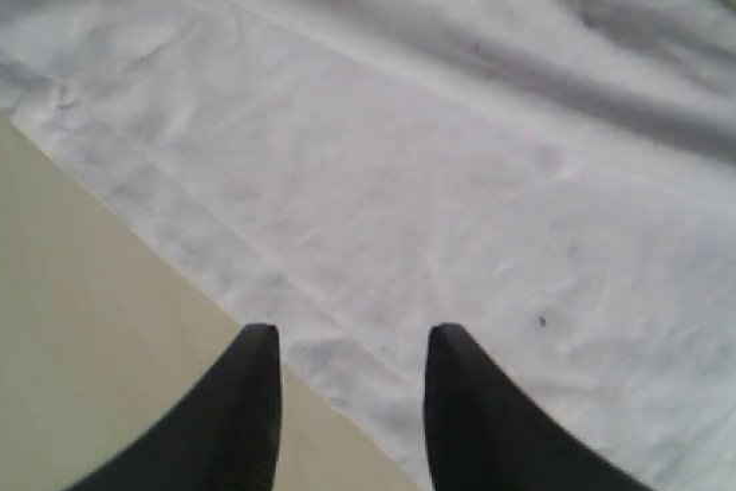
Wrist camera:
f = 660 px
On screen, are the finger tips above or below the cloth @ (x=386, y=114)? In the photo, the finger tips are below the cloth @ (x=386, y=114).
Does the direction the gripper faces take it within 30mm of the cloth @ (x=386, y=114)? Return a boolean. True
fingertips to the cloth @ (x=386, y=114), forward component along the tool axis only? I'd say 14.9cm.
